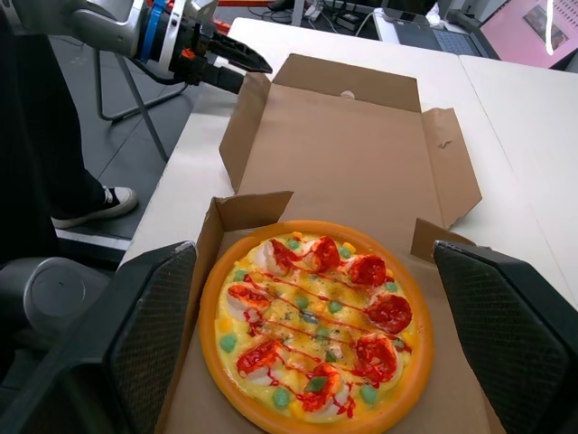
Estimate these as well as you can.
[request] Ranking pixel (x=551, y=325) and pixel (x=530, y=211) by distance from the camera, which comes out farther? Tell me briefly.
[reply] Pixel (x=530, y=211) is farther.
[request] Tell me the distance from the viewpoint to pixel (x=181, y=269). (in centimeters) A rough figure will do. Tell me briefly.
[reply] Approximately 9 cm.
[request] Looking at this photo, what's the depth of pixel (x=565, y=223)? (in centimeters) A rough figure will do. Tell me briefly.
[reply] Approximately 38 cm.
